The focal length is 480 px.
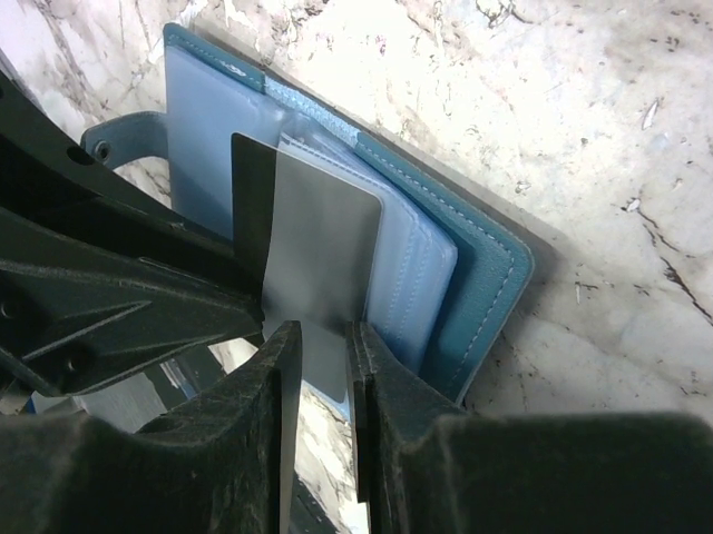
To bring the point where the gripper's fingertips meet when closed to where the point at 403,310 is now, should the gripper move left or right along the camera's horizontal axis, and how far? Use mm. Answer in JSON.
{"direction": "right", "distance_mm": 22}

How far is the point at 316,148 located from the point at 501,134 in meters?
0.055

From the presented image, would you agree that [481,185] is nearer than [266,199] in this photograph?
Yes

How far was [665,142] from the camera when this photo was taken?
8.3cm

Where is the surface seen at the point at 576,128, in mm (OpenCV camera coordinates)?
(42, -27, 93)

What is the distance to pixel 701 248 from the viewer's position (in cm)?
8.4

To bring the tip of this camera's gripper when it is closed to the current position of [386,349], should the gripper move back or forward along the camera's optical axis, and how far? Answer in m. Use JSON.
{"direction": "back", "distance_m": 0.033}

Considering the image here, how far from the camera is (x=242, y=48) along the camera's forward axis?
16.2 cm

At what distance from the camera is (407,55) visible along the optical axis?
4.56 inches

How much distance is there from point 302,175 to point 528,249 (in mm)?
67

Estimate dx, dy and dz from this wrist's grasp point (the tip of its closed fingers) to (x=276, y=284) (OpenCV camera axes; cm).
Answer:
(-1.8, -1.3, 1.7)

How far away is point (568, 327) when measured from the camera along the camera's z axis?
4.18 inches

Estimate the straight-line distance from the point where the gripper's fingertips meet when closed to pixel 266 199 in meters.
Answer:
0.045

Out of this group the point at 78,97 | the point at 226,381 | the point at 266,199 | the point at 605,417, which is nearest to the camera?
the point at 605,417

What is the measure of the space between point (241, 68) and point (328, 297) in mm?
79

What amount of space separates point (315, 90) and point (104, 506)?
128mm

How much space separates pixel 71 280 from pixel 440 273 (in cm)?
11.2

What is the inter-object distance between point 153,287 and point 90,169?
5.0 centimetres

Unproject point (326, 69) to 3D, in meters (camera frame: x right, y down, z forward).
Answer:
(-0.008, -0.056, 0.136)

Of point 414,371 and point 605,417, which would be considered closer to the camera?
point 605,417

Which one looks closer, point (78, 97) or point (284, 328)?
point (284, 328)

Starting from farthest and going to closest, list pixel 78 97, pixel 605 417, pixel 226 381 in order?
pixel 78 97 > pixel 226 381 > pixel 605 417

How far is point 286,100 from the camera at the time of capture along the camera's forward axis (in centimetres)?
14.7

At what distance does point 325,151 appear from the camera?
0.448ft

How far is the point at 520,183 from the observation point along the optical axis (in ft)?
0.342

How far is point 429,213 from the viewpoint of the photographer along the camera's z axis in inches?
4.72

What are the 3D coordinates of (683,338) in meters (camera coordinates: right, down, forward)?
(0.061, 0.013, 0.090)
